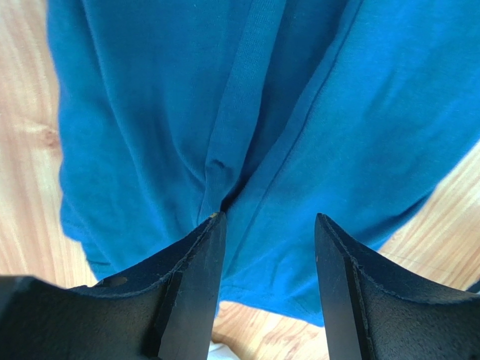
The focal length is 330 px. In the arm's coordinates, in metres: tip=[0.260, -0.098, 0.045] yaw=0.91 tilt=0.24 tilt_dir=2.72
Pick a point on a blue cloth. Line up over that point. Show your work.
Blue cloth: pixel (275, 111)
Where the gripper would land: (273, 189)
Error right in the picture ≈ 0.000 m
Error up in the picture ≈ 0.041 m
Picture right, in the arm's axes = (cos(yaw), sin(yaw)) = (cos(0.91), sin(0.91)) = (0.614, 0.790)
Picture up, in the arm's axes = (-sin(yaw), cos(yaw)) = (-0.790, 0.614)
Move = error right * picture right + error up * picture up = 0.000 * (0.614, 0.790) + 0.041 * (-0.790, 0.614) = (-0.032, 0.025) m
New position = tip + move = (0.260, -0.098) + (-0.032, 0.025) = (0.228, -0.073) m
Length of the move = sqrt((-0.032)^2 + 0.025^2) = 0.041 m
Lined up to begin with (within 0.02 m)? 0.041 >= 0.02, so no
